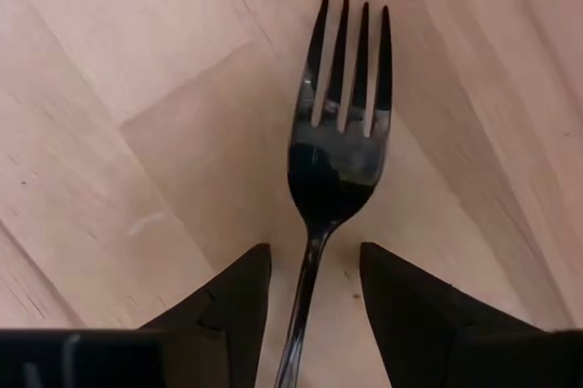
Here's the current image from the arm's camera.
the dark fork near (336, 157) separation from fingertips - 3 cm.
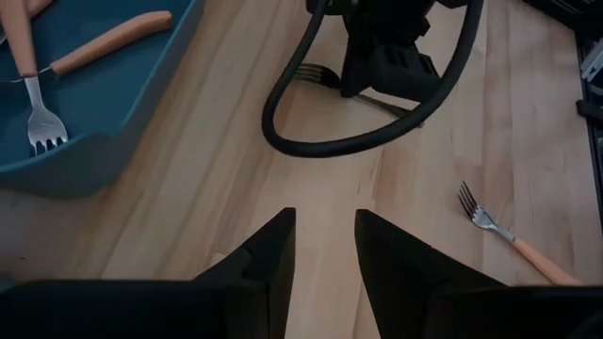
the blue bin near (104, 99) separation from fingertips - 24 cm.
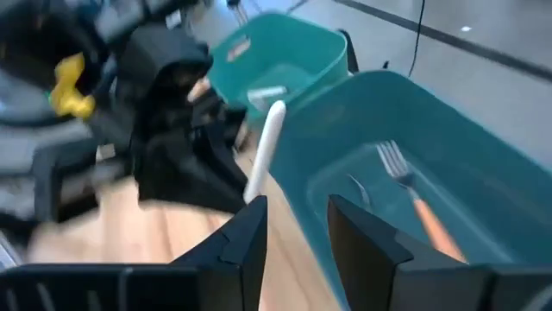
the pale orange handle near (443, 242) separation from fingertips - 26 cm.
